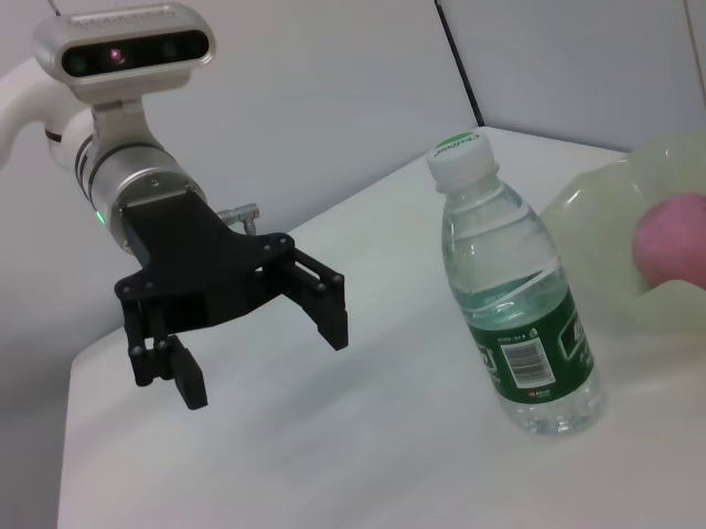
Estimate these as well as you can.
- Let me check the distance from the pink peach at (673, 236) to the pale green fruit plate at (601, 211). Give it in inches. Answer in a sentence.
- The pink peach at (673, 236) and the pale green fruit plate at (601, 211) are 4.0 in apart.
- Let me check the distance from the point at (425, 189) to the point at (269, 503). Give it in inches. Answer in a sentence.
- The point at (425, 189) and the point at (269, 503) are 18.1 in apart.
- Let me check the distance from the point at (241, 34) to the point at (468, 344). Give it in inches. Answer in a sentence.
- The point at (241, 34) and the point at (468, 344) are 19.7 in apart.
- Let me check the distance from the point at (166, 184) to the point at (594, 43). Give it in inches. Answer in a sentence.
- The point at (166, 184) and the point at (594, 43) are 17.3 in apart.
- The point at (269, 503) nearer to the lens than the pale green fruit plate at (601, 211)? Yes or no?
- yes
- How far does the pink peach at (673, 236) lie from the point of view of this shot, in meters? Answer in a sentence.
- In this image, the depth of the pink peach at (673, 236) is roughly 0.416 m.
